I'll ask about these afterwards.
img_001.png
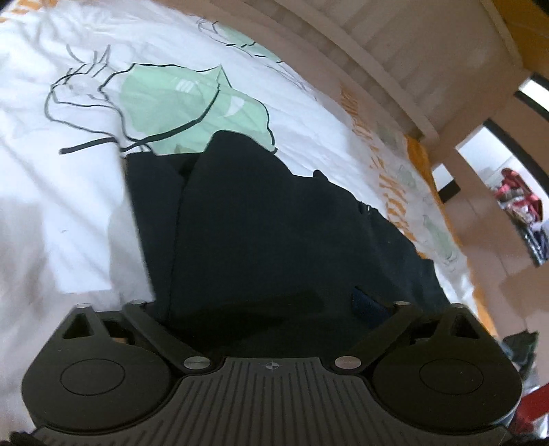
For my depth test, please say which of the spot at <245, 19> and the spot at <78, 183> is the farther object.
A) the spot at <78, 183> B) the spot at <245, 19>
B
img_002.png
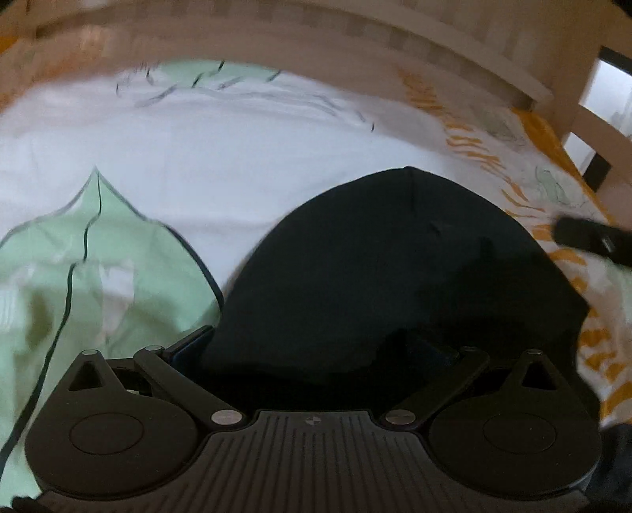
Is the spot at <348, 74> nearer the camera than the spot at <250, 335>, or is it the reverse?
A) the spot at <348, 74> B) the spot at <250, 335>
B
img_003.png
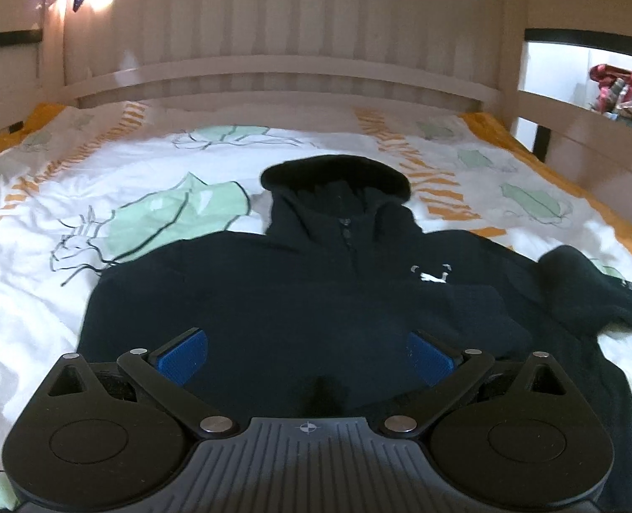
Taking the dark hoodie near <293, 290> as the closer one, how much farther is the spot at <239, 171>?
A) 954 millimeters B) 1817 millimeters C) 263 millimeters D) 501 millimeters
C
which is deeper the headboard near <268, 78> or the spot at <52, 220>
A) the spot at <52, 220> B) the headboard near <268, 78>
B
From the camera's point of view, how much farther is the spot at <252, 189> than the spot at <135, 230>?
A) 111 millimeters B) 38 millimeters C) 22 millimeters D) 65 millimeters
A
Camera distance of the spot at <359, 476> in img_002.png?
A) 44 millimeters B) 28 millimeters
A
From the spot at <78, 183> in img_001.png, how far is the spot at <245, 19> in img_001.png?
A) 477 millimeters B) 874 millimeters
B
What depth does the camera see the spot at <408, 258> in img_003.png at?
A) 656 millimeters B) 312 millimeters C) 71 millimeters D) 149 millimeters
B
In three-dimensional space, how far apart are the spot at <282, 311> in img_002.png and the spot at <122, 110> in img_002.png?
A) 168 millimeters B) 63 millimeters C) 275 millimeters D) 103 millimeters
C
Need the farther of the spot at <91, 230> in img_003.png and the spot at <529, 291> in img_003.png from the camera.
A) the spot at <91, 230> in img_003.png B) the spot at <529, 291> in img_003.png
A
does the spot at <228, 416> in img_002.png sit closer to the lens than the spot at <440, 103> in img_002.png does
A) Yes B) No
A
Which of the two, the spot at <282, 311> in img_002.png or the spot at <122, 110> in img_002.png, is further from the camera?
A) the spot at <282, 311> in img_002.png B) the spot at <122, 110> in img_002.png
B
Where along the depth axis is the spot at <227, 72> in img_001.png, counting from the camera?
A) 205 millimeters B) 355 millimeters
B
